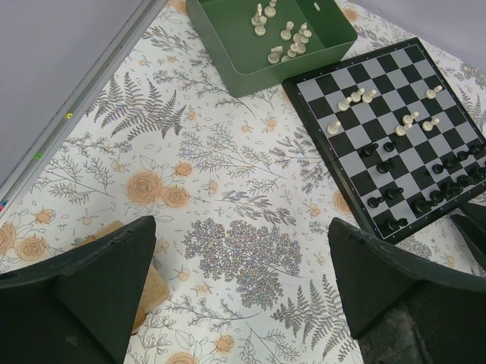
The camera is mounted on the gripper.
How far are you from the green tray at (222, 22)? Measure from the fingertips.
428 mm
Which side would I find the chessboard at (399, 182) on relative to my fingers, left or right?
right
With 90 mm more along my pointing direction, would I still be short of the chessboard? Return a boolean.
true
Is the black pawn at (373, 201) to the gripper's left or to its right?
right
The floral cloth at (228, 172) within 400 mm of the fingers' ends? Return a boolean.
true
Tell me whether the jaws would still fall short of the black pawn at (373, 201) once pushed 80 mm along their axis. Return a boolean.
true
